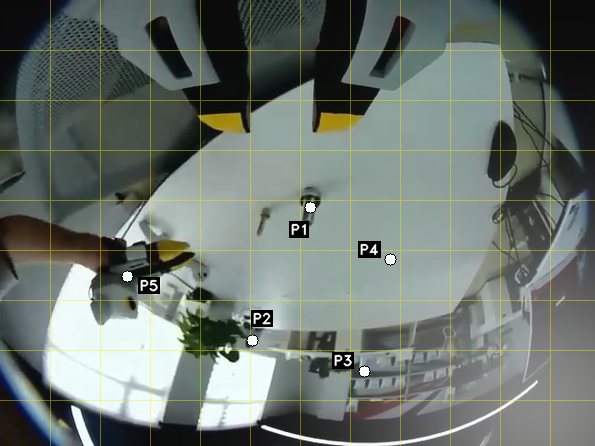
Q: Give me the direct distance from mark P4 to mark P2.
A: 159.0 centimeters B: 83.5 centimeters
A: B
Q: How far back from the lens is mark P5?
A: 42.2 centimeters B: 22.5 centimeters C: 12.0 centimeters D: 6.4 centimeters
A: B
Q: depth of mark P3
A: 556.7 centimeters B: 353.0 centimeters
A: B
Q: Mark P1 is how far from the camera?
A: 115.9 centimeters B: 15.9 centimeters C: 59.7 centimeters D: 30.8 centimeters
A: D
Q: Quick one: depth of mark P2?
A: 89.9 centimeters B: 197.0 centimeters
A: A
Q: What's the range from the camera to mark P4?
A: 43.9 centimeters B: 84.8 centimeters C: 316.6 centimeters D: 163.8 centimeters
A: A
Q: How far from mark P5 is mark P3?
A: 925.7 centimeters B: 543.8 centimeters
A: B
